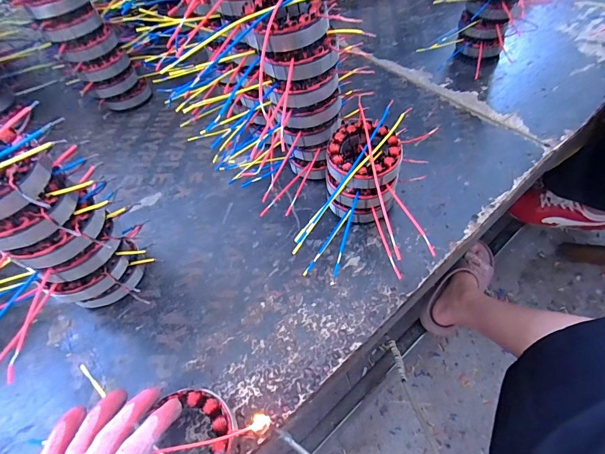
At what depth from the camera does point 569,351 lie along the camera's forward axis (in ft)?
1.412

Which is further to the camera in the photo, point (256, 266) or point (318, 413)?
point (318, 413)

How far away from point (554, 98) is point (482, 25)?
0.602ft

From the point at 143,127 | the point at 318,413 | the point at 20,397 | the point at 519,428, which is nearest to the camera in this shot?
the point at 20,397

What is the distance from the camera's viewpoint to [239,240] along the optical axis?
18.58 inches

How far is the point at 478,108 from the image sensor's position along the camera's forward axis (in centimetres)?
56.5

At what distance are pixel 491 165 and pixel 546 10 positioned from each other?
539 millimetres

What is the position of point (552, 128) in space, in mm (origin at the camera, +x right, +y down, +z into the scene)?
(381, -149, 513)

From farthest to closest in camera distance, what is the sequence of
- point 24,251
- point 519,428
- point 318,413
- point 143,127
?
point 318,413, point 143,127, point 519,428, point 24,251

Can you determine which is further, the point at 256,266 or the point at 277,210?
the point at 277,210

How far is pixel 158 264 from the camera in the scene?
0.466 metres

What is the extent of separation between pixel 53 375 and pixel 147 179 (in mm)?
284

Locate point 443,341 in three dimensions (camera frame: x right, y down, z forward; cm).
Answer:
(35.4, 28.8, 87.0)

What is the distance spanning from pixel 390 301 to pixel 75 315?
0.361 meters

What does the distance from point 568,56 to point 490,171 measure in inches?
14.76

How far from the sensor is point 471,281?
70.2cm

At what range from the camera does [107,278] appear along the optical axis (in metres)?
0.395

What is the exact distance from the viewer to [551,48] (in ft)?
2.147

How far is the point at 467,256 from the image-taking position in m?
0.763

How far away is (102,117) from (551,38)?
87.7 centimetres

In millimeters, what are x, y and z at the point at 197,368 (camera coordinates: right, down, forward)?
(-106, 146, 381)

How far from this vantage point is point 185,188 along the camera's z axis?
54.4cm
